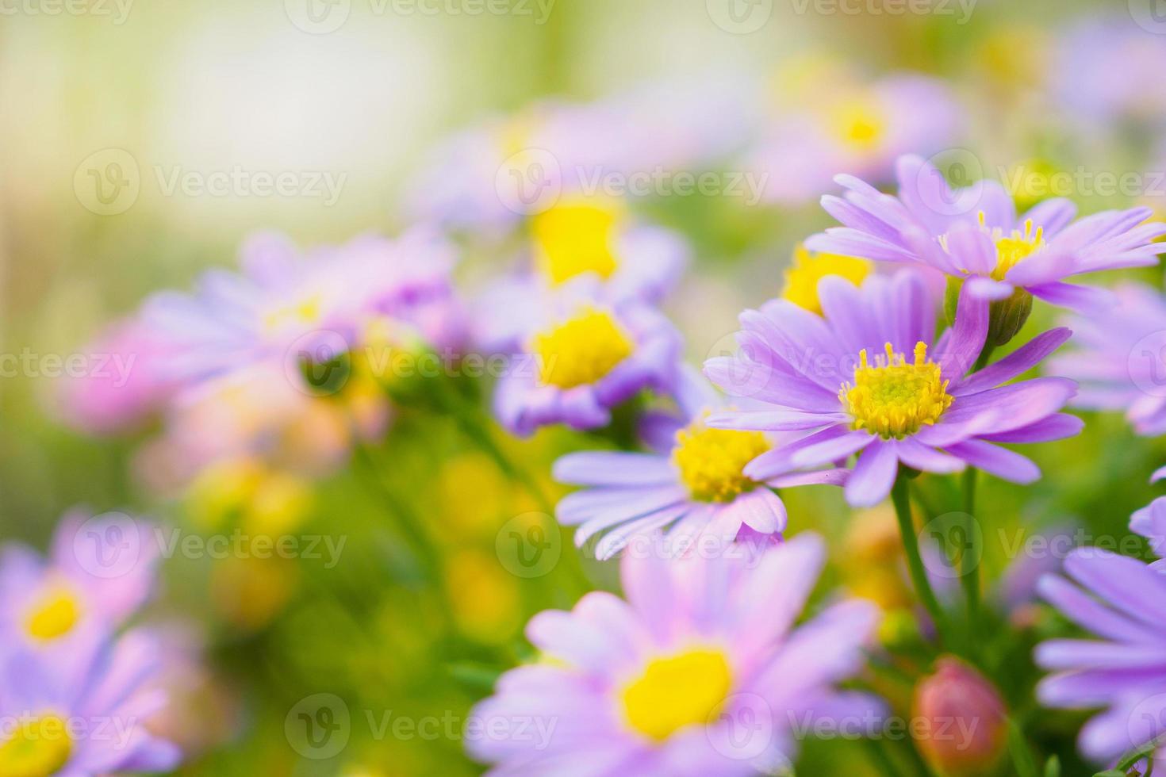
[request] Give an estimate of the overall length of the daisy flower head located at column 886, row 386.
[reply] 1.1 in
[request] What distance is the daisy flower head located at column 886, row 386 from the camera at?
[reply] 4.1 in
